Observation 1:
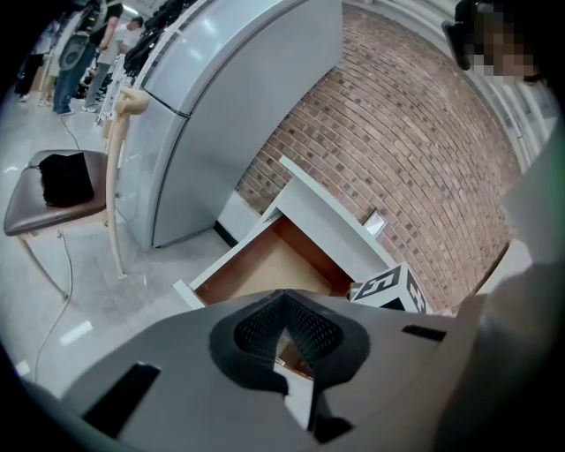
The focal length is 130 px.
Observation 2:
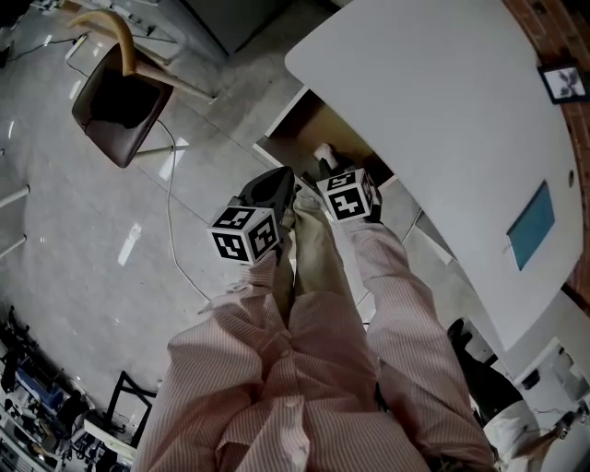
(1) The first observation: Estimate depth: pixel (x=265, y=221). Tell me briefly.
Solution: That's 312 millimeters.
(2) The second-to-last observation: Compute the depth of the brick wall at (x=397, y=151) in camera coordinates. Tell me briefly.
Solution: It's roughly 562 millimeters from the lens.
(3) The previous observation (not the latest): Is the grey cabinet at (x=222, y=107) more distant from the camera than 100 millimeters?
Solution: yes
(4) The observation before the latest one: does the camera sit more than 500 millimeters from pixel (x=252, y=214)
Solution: yes
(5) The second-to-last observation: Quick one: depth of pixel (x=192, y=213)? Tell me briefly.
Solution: Roughly 661 millimeters from the viewpoint.
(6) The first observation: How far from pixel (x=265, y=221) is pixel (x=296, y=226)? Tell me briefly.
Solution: Around 116 millimeters.
